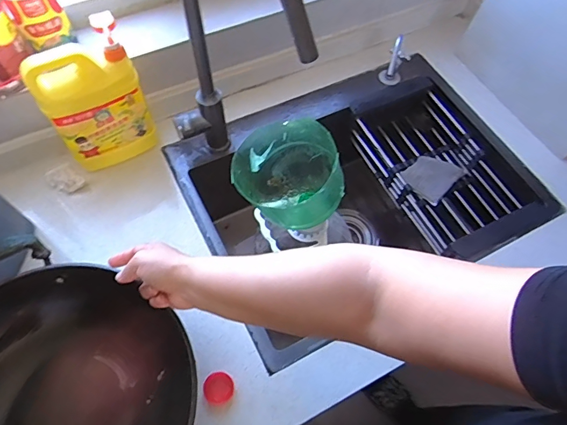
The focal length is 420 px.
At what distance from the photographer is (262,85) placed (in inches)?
34.40

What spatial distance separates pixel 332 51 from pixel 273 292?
2.134ft

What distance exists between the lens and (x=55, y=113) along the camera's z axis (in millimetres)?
611

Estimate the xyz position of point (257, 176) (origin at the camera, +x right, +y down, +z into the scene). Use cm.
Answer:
(-3.1, -4.4, 50.8)

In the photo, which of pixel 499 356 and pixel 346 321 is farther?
pixel 346 321

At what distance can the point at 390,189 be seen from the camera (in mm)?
846

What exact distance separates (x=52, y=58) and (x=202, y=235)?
330 mm

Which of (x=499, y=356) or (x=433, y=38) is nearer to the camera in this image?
(x=499, y=356)

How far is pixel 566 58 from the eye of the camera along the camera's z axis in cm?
73.5

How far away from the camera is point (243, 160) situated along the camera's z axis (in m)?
0.456

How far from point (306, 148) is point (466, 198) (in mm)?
475

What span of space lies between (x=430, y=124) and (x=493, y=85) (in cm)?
13.7

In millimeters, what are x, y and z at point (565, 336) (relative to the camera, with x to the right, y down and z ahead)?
(160, 70, 238)

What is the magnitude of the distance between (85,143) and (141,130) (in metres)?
0.092

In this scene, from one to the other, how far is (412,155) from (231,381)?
575mm

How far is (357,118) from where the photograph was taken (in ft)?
2.754

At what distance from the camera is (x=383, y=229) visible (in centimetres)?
113.1

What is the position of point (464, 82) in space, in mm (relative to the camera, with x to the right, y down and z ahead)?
(370, -265, 859)

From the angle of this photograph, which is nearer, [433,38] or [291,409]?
[291,409]

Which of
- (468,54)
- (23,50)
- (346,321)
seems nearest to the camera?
(346,321)

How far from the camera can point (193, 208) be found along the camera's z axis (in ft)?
2.363

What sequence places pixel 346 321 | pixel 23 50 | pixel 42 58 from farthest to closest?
pixel 23 50
pixel 42 58
pixel 346 321

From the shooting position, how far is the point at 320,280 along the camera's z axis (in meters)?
0.360
